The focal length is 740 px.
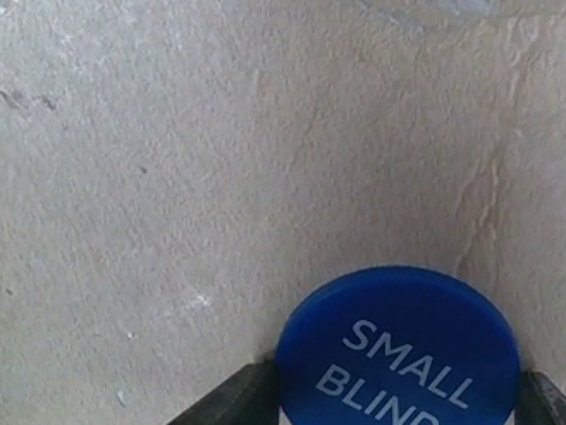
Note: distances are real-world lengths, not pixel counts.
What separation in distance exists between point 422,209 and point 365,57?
28 millimetres

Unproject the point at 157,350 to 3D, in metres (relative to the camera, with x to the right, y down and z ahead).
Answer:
(-0.024, 0.028, 0.154)

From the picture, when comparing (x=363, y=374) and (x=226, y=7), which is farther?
(x=363, y=374)

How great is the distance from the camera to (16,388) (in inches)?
6.45

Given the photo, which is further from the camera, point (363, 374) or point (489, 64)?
point (363, 374)

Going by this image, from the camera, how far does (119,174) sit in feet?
0.452

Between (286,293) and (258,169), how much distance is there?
2.5 centimetres

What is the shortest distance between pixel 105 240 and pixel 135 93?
2.9 centimetres

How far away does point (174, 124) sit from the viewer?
13.2 cm

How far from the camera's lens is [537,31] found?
0.375ft

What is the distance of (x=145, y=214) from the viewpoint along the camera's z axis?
14.1 cm

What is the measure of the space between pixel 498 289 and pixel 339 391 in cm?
3.7

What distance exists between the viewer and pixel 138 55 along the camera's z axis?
12.8cm

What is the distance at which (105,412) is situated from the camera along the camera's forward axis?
0.163 metres

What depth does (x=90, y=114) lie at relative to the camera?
0.439 feet

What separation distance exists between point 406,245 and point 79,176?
58 mm

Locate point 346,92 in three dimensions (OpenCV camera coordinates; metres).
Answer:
(0.011, -0.020, 0.124)

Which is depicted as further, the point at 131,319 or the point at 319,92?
the point at 131,319

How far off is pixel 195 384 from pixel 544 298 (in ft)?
0.239

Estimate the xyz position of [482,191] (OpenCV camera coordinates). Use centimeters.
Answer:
(3.5, -0.4, 12.8)

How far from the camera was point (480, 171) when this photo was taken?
12.6cm
